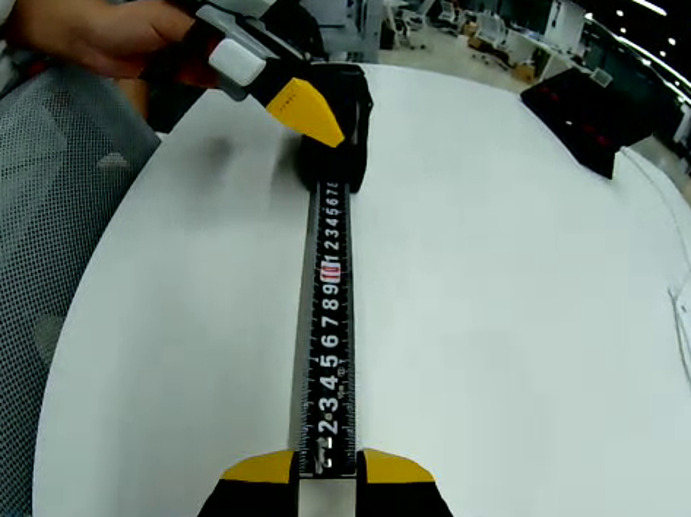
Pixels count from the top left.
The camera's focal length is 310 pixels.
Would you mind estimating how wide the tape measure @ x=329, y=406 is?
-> 2.0 cm
